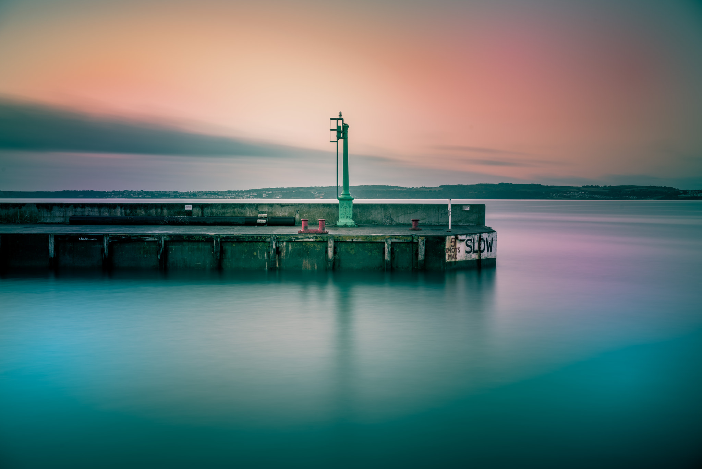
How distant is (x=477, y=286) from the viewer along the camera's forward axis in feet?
57.3

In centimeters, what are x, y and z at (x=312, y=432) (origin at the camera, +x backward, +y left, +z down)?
(-632, 45, 231)

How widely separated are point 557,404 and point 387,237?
1075 cm

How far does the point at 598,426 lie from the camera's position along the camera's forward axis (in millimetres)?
6402

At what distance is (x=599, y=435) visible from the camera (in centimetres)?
619

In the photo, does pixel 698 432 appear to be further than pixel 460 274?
No

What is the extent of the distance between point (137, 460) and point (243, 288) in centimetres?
1115

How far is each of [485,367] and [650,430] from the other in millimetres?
3073

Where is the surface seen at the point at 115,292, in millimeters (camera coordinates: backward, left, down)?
(-15875, 6914, 1702)

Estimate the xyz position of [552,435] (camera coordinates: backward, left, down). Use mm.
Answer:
(-6191, -2304, 2298)

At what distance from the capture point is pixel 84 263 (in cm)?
1861

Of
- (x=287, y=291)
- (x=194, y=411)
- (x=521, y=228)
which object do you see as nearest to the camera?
(x=194, y=411)

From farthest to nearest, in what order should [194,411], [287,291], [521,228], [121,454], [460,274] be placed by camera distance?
[521,228], [460,274], [287,291], [194,411], [121,454]

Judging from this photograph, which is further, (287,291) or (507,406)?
(287,291)

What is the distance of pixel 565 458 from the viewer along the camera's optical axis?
18.6ft

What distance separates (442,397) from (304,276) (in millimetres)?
11211

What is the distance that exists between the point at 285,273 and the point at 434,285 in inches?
216

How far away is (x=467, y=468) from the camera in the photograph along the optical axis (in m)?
5.49

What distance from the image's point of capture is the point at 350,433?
20.8ft

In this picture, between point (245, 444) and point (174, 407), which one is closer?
point (245, 444)

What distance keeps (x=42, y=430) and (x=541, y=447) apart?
5.69 meters

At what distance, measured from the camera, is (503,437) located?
620cm

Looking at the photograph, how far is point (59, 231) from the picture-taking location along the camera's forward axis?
19188 mm
